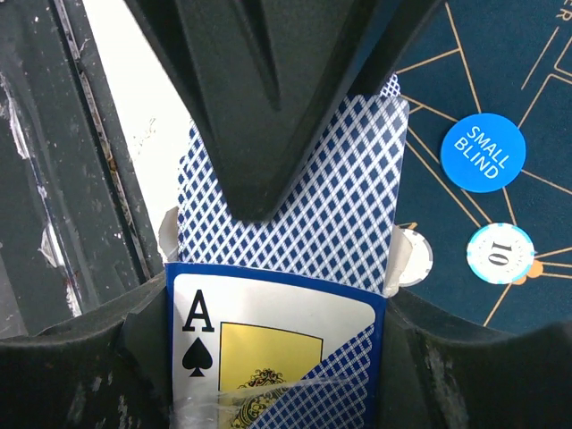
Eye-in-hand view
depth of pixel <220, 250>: 10.1cm
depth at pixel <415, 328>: 7.2cm
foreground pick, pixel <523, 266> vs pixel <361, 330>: pixel <361, 330>
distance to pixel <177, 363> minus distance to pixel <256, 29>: 3.7cm
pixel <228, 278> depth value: 10.1cm
